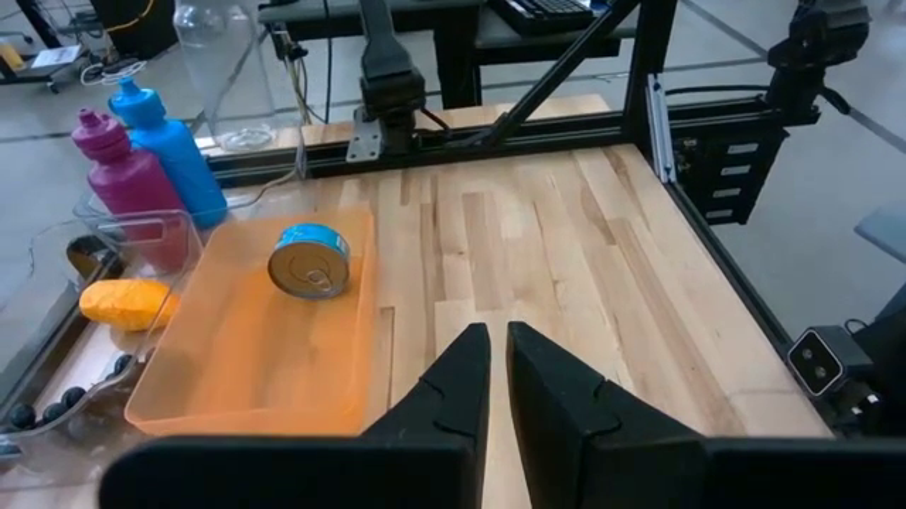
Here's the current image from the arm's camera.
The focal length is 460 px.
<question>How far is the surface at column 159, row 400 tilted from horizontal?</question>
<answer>89°</answer>
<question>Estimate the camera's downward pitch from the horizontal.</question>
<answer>43°</answer>
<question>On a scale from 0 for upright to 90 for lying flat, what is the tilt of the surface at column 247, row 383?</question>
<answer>88°</answer>
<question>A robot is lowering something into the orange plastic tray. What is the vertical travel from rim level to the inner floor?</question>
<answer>6.4 centimeters</answer>
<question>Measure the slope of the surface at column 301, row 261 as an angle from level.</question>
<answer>88°</answer>
